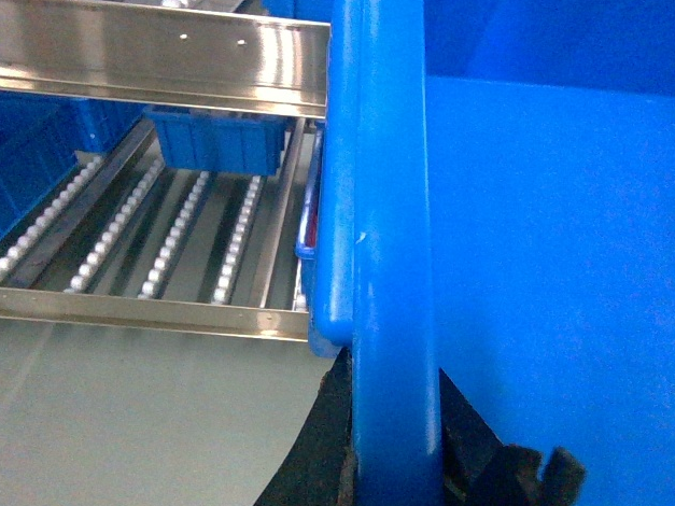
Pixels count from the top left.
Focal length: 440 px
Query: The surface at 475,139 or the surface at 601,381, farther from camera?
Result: surface at 475,139
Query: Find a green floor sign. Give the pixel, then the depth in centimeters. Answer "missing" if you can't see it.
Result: missing
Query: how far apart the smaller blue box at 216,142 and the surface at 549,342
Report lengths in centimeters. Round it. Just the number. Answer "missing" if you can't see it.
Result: 102
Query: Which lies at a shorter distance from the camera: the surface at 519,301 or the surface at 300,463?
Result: surface at 300,463
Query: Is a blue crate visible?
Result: Yes
